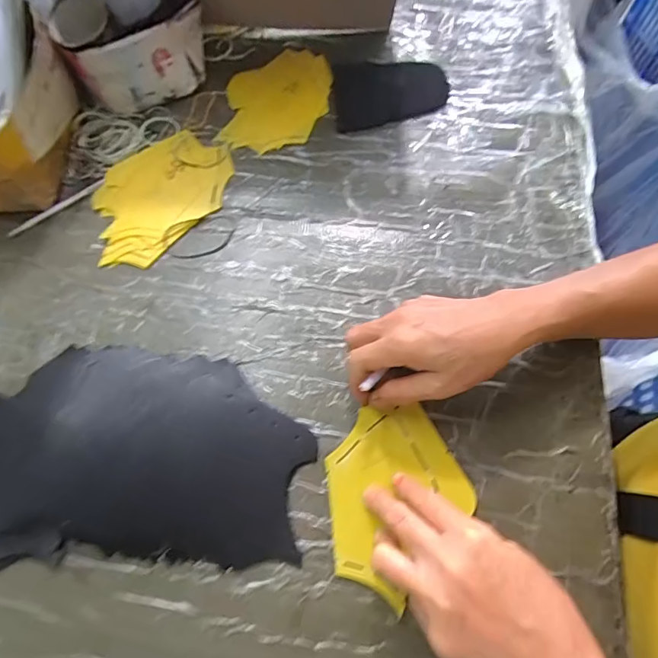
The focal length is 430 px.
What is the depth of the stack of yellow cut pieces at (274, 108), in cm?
48.4
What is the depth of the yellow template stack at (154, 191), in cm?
44.5
